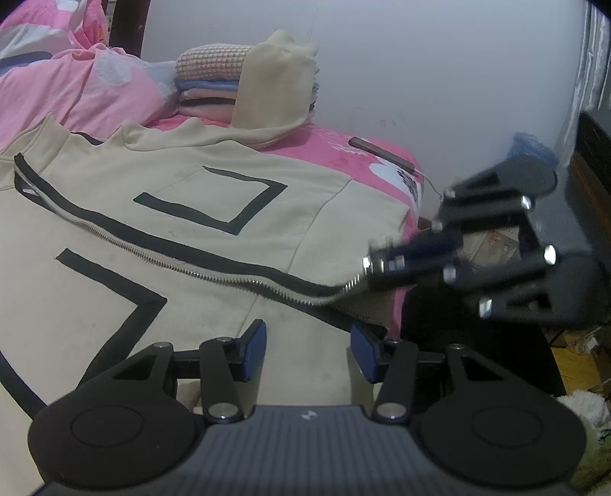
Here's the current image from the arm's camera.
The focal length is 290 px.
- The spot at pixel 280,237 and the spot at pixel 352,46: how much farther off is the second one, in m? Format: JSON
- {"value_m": 0.875}
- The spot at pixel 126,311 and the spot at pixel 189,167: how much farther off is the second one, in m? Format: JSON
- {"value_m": 0.176}
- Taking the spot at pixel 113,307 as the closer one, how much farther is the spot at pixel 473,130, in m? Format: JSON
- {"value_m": 1.044}
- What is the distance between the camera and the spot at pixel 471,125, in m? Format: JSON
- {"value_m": 1.187}
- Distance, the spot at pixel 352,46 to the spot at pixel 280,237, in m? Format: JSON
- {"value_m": 1.391}
